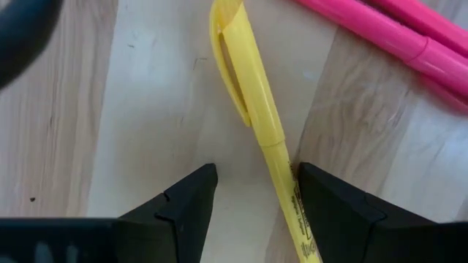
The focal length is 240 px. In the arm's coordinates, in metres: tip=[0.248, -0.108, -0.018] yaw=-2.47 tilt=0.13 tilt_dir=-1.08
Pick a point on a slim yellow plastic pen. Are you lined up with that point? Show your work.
Slim yellow plastic pen: at (257, 117)
Going straight down, the gripper lands at: (257, 175)
Offset right in the image ≈ -0.003 m
Offset up in the image ≈ 0.029 m
Image right, in the arm's axes = (cos(yaw), sin(yaw)) = (cos(-2.47), sin(-2.47)) = (-0.783, -0.622)
Image up, in the arm's axes = (-sin(yaw), cos(yaw)) = (0.622, -0.783)
Move = offset right · image right + offset up · image up = -0.003 · (-0.783, -0.622) + 0.029 · (0.622, -0.783) = (0.020, -0.021) m
Target = tip + move = (0.248, -0.108) + (0.020, -0.021) = (0.268, -0.129) m
Distance to move = √(0.020² + (-0.021)²) = 0.029 m
Lined up (within 0.02 m)? 0.029 ≥ 0.02, so no
